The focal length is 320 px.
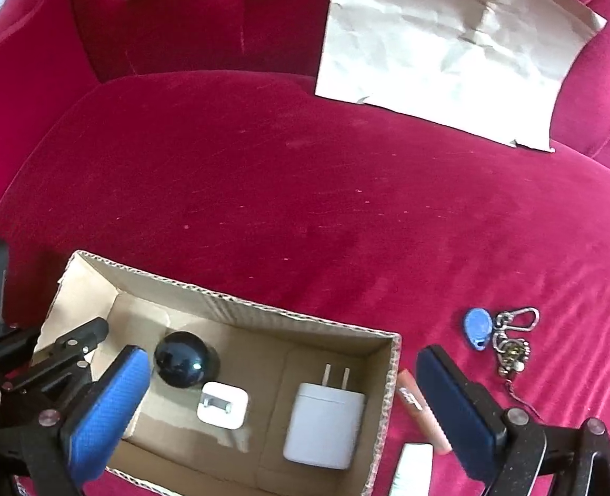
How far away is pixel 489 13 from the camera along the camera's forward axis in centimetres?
22.0

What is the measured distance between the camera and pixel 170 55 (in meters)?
0.34

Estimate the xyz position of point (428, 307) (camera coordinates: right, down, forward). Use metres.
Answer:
(0.093, 0.044, 0.228)

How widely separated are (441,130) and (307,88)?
15.5cm

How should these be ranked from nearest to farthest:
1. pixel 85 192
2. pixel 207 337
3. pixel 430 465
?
1. pixel 430 465
2. pixel 207 337
3. pixel 85 192

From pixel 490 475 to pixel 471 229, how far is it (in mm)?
235

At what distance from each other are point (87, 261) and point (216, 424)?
0.14 metres

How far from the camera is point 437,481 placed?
0.17 m

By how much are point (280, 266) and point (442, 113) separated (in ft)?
0.78

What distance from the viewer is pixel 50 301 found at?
0.768ft

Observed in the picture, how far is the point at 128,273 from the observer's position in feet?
0.64

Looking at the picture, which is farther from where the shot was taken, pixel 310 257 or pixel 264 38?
pixel 264 38

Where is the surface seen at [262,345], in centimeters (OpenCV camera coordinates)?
(-3.0, 7.1, 22.5)

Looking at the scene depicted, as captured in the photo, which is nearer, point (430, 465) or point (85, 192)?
point (430, 465)

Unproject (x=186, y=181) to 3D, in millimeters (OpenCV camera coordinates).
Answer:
(-112, -64, 288)

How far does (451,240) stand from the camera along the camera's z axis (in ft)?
0.82

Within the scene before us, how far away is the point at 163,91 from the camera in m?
0.35

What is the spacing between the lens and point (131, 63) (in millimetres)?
353

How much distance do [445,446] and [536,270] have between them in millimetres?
168

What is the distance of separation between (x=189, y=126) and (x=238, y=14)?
0.15 metres

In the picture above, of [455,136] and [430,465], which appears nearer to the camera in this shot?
[430,465]

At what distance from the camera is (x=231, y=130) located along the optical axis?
0.31 m

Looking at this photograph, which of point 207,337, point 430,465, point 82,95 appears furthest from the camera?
point 82,95
